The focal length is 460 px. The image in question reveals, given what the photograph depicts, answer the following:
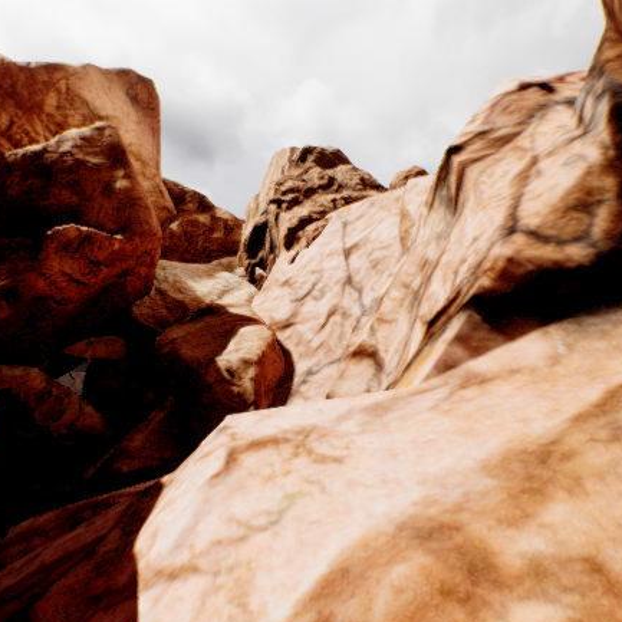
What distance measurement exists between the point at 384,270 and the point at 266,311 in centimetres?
786

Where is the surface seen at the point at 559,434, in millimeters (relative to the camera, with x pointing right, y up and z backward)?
(2145, -1062, -4187)

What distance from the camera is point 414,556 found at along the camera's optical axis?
3493 millimetres

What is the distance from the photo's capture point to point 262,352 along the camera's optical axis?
68.8ft

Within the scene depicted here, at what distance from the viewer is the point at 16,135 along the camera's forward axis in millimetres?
33196

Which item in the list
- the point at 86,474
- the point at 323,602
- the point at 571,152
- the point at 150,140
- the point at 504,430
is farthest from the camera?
the point at 150,140

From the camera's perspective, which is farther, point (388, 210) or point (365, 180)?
point (365, 180)

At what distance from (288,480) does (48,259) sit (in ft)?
62.8

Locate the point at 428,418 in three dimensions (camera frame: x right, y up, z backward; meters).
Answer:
(1.23, -1.13, -5.01)

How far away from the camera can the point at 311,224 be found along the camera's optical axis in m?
27.5

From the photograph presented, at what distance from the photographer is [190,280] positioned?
3013 centimetres

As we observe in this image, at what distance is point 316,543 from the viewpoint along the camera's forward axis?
3.90 m

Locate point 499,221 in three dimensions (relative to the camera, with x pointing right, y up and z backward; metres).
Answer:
(2.46, 1.19, -6.20)

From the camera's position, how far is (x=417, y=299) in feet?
27.9

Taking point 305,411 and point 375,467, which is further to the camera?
point 305,411

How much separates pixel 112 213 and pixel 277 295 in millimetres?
9698

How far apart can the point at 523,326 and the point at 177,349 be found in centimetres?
2013

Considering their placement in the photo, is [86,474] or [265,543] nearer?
[265,543]

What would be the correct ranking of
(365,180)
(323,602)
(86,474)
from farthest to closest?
(365,180)
(86,474)
(323,602)

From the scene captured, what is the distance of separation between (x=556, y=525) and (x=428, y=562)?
3.21ft

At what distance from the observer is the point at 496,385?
5171mm

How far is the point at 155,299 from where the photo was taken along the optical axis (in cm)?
2901

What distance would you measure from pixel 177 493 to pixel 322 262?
20.2 meters
